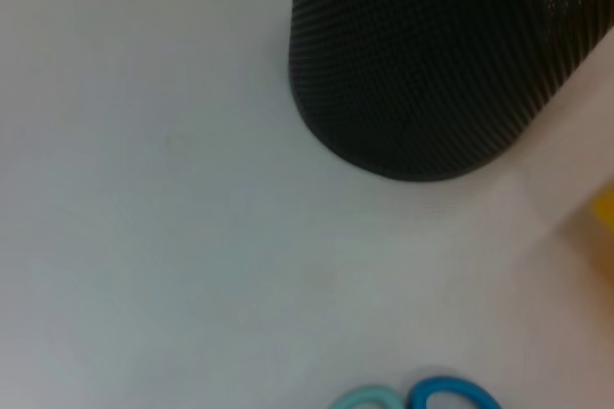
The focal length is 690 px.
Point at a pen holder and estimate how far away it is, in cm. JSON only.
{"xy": [420, 78], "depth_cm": 15.5}
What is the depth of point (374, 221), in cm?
20.5
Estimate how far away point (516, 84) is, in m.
0.156
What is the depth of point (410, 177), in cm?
20.4
